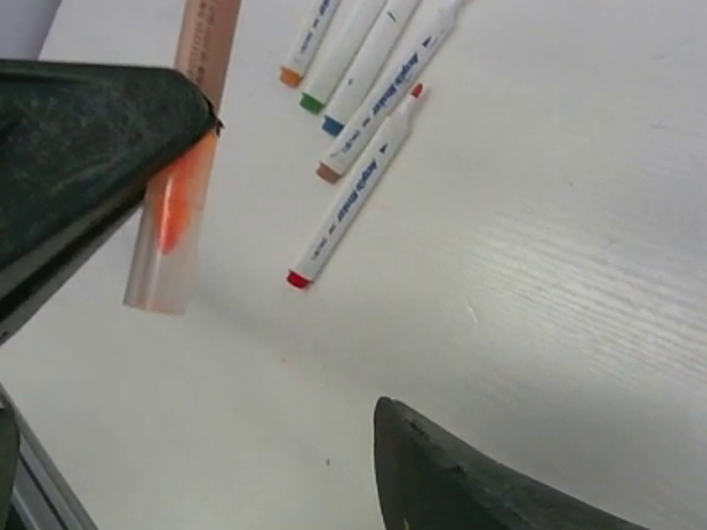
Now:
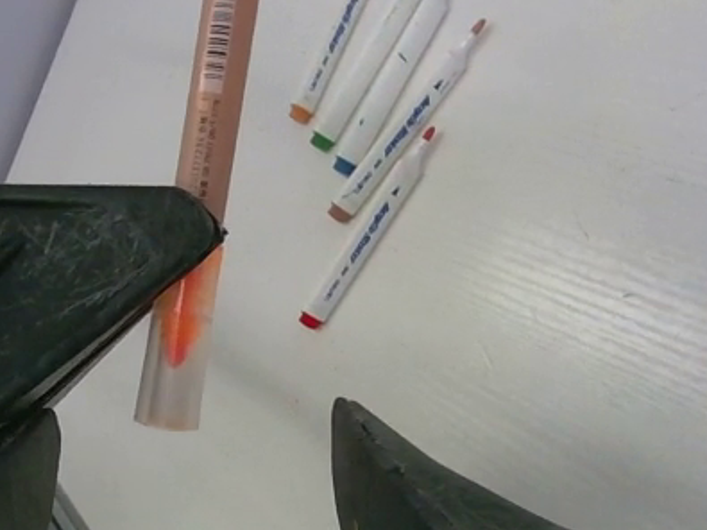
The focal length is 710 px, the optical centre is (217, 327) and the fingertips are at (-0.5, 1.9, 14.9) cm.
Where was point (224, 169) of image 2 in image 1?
[221, 59]
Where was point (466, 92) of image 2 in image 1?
[454, 50]
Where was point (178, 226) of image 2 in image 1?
[172, 106]
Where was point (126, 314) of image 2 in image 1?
[118, 191]
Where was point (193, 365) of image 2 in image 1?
[184, 251]
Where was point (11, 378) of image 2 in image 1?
[1, 245]
